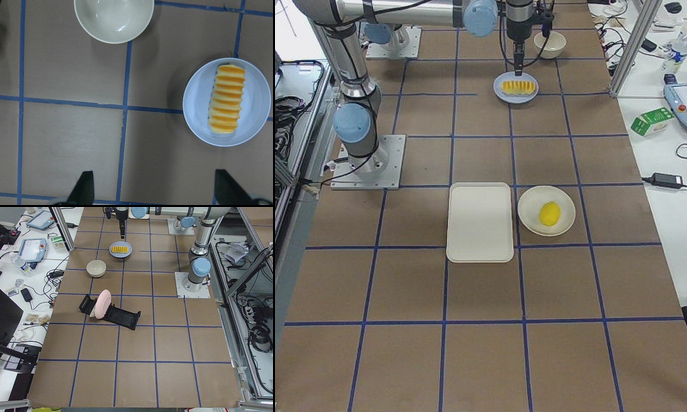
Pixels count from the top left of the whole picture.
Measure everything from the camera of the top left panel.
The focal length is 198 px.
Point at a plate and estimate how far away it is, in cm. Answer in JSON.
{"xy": [196, 106], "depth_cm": 46.8}
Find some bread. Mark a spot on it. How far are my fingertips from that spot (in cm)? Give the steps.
Where the fingertips would meet: at (152, 174), depth ≈ 16.0 cm
Bread: at (226, 104), depth ≈ 42.5 cm
Ahead = object depth - fingertip depth = 42.5 - 16.0 = 26.5 cm
Right of the fingertips ≈ 17.8 cm
Down from the fingertips ≈ -5.5 cm
Total distance = sqrt(ahead^2 + right^2 + down^2) = sqrt(26.5^2 + 17.8^2 + (-5.5)^2) = 32.4 cm
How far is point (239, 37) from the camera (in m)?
0.455
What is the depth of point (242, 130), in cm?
46.7
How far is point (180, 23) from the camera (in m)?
0.448
